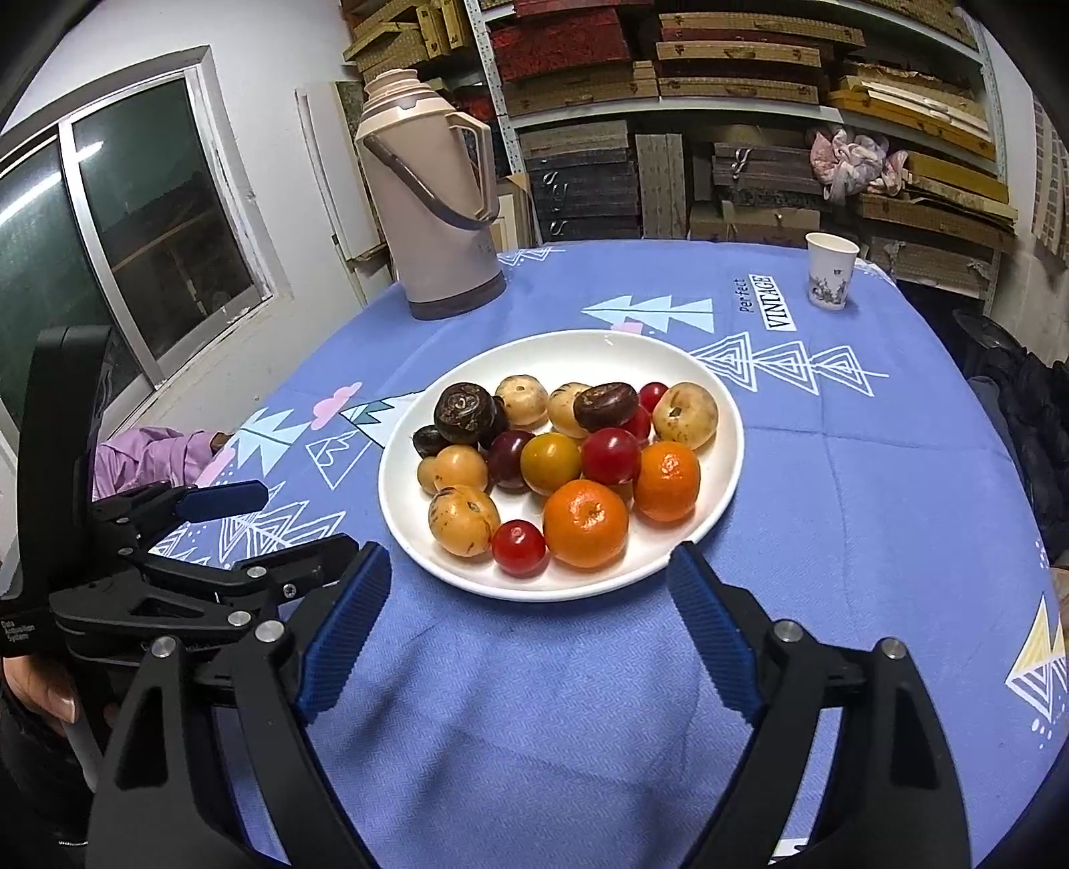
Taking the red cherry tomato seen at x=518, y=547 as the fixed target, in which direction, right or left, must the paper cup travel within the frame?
Left

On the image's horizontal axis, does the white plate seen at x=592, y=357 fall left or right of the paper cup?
Left

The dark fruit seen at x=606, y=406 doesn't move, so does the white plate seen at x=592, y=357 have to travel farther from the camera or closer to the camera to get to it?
Closer

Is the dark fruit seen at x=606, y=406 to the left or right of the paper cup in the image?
Left

